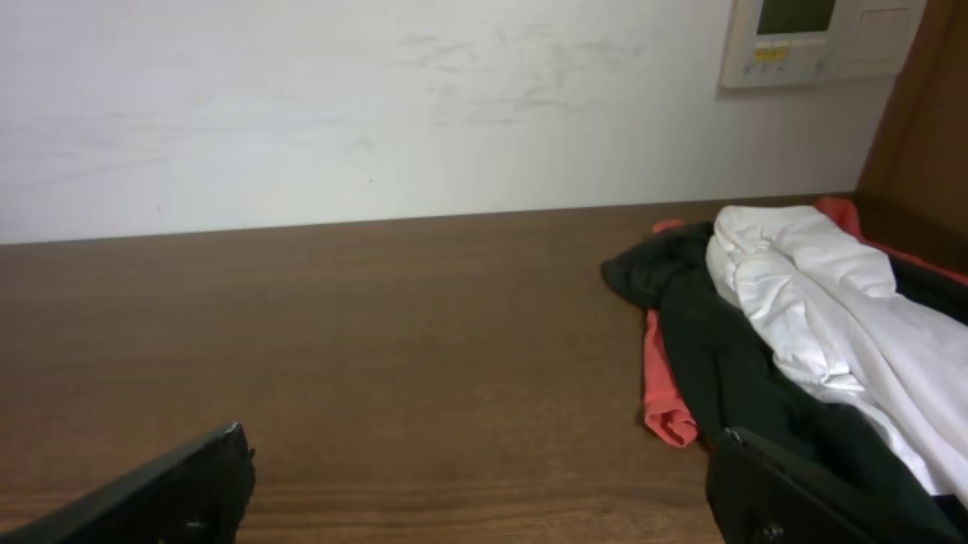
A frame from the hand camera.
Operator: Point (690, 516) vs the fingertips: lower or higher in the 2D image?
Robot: lower
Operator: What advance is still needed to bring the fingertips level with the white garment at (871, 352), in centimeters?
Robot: 19.2
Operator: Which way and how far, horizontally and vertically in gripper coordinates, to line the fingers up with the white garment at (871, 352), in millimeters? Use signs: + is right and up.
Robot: (+251, -107)
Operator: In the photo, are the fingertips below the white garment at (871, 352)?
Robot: yes
